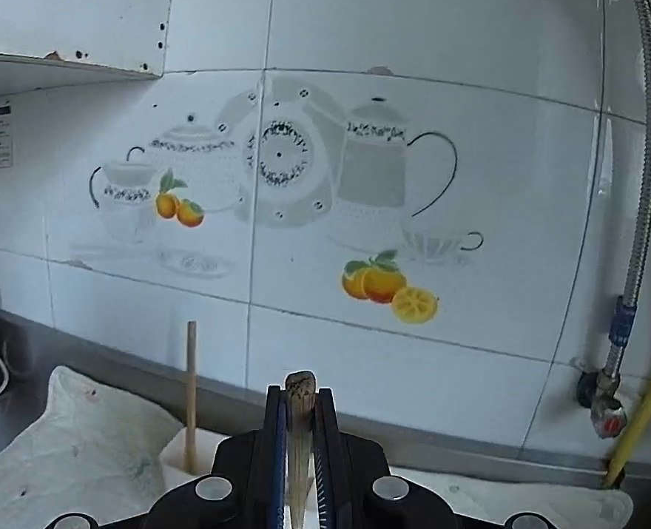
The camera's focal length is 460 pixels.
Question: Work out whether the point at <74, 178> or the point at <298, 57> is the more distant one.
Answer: The point at <74, 178>

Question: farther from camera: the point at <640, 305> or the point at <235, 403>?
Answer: The point at <235, 403>

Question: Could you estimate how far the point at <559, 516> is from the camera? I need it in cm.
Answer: ~41.6 cm

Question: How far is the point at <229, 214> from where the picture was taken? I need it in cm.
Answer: ~48.0 cm

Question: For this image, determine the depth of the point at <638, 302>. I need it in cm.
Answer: ~38.0 cm

